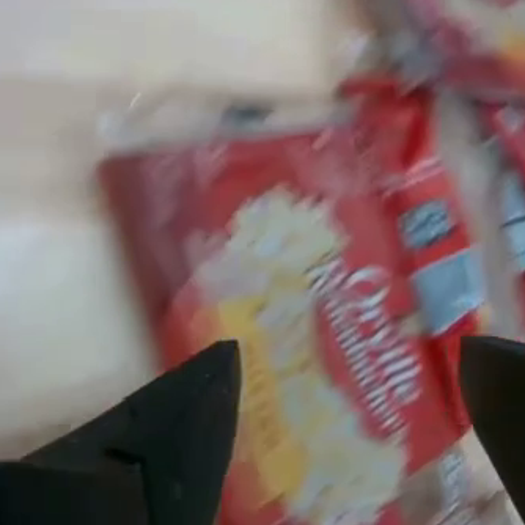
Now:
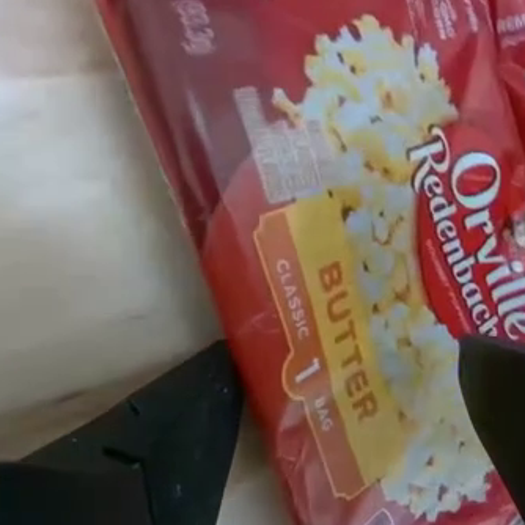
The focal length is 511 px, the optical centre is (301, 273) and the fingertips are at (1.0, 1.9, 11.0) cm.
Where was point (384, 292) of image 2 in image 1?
[289, 364]
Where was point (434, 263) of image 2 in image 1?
[330, 346]
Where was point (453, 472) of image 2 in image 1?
[347, 500]
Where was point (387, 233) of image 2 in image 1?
[290, 325]
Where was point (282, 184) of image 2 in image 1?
[212, 293]
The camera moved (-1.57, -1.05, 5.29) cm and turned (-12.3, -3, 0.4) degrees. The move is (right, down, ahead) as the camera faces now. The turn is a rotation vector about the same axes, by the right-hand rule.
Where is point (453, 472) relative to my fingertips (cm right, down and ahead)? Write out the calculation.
Match in image 1: (347, 500)
Lens distortion: small
Without the rotation = (347, 500) rotated by (12.3, 3, -0.4) degrees = (371, 379)
Disparity in y = 379 − 472 = -93 px
Pixels from centre = 379 − 273 = 106 px
Depth = (focal length × move down − pixels from centre × move ahead) ÷ disparity = (511 × (-1.05) − 106 × 5.29) ÷ (-93) = (-536.55 − 560.74) ÷ (-93) = -1097.29 ÷ (-93) = 11.8 cm
Right of the camera = (x − centre x) × depth ÷ focal length = (453 − 301) × 11.8 ÷ 511 = 3.5 cm
Down from the camera = (y − centre y) × depth ÷ focal length = (472 − 273) × 11.8 ÷ 511 = 4.6 cm
Offset = (right, down, depth) − fingertips = (3.5, 4.6, 11.8) − (1.0, 1.9, 11.0) = (2.5, 2.7, 0.8) cm
Between the fingers? no
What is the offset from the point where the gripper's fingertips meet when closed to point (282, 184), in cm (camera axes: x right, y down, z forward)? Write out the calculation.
Match in image 1: (212, 293)
Lens distortion: small
Without the rotation = (212, 293) rotated by (12.3, 3, -0.4) degrees = (238, 183)
Disparity in x = 238 − 282 = -44 px
Pixels from centre = 238 − 301 = -63 px
Depth = (focal length × move right − pixels from centre × move ahead) ÷ disparity = (511 × (-1.57) − (-63) × 5.29) ÷ (-44) = (-802.27 − (-333.27)) ÷ (-44) = -469 ÷ (-44) = 10.7 cm
Right of the camera = (x − centre x) × depth ÷ focal length = (282 − 301) × 10.7 ÷ 511 = -0.4 cm
Down from the camera = (y − centre y) × depth ÷ focal length = (184 − 273) × 10.7 ÷ 511 = -1.9 cm
Offset = (right, down, depth) − fingertips = (-0.4, -1.9, 10.7) − (1.0, 1.9, 11.0) = (-1.4, -3.8, -0.3) cm
Between the fingers? no
